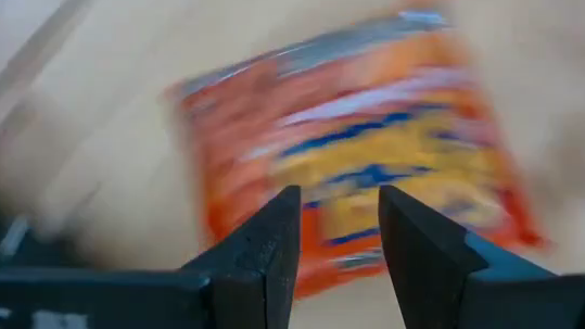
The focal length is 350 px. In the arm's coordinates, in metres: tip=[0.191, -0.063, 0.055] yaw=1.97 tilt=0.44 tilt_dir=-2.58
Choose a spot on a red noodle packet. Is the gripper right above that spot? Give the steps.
Red noodle packet: pixel (352, 188)
Spot straight below the gripper: (337, 192)
Offset right in the picture ≈ 0.006 m
Offset up in the picture ≈ 0.001 m
Picture right, in the arm's axes = (cos(yaw), sin(yaw)) = (cos(1.97), sin(1.97)) = (-0.389, 0.921)
Picture up, in the arm's axes = (-sin(yaw), cos(yaw)) = (-0.921, -0.389)
Move = offset right × picture right + offset up × picture up = 0.006 × (-0.389, 0.921) + 0.001 × (-0.921, -0.389) = (-0.003, 0.005) m
Goal = tip + move = (0.191, -0.063) + (-0.003, 0.005) = (0.188, -0.058) m
Length of the move = √((-0.003)² + 0.005²) = 0.006 m
Lined up (within 0.02 m)? 0.006 < 0.02, so yes
